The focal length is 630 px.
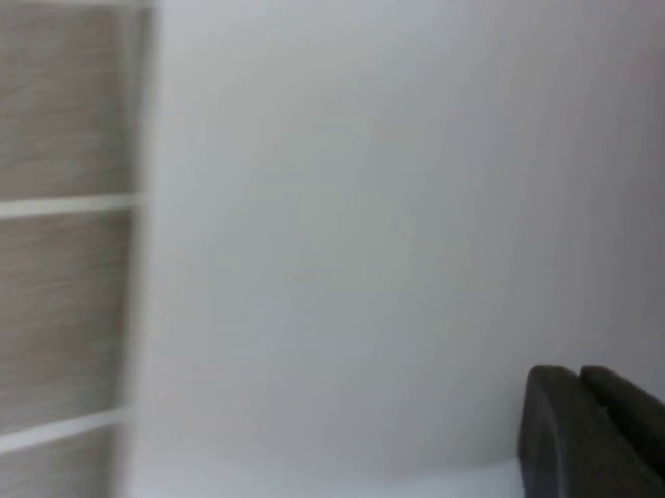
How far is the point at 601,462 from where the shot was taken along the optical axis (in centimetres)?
7.9

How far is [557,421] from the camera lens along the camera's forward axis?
0.297 feet

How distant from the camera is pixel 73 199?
0.398ft

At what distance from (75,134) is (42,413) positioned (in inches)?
2.09

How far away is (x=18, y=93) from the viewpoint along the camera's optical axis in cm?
11.9

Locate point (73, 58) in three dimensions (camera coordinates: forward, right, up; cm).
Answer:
(12.6, -5.1, 4.0)

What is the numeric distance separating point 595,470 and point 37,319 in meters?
0.09

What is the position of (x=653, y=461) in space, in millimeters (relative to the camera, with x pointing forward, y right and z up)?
(85, 44, -28)

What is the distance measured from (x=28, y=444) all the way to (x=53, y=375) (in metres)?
0.01

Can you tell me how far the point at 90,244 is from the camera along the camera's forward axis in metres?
0.12

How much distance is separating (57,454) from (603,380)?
9.5 centimetres

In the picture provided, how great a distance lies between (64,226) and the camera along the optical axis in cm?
12.0

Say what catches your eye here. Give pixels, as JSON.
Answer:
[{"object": "blank white page", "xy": [364, 208]}]

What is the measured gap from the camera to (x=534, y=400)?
10.6 cm

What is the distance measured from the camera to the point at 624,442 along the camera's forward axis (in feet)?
0.28
